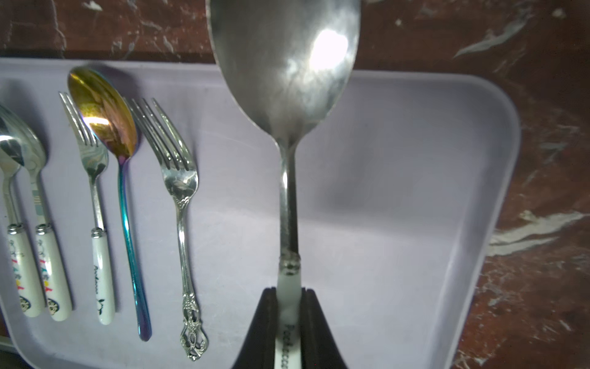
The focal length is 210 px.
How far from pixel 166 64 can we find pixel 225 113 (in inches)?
1.61

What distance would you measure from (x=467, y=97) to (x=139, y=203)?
225mm

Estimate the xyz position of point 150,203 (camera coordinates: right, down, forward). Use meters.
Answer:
(-0.107, 0.015, 0.158)

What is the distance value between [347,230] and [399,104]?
7.9 cm

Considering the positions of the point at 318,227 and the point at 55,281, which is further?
the point at 55,281

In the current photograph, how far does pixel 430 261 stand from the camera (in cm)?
13.7

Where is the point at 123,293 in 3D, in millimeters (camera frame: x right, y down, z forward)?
(-148, 92, 183)

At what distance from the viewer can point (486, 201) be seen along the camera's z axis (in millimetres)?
118

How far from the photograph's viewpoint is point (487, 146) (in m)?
0.115

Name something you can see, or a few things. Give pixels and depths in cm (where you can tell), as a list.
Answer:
- spoon (287,63)
- lilac tray (399,192): 13.0 cm
- ornate fork (182,198): 15.2 cm

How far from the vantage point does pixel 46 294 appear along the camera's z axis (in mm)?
181

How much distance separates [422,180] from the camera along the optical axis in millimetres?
127

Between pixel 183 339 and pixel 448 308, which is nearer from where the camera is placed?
pixel 448 308

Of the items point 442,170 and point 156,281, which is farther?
point 156,281

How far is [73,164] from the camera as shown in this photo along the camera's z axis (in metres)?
0.160

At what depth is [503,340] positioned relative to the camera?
0.481ft

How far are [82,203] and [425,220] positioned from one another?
0.844 ft

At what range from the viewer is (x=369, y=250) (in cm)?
14.2
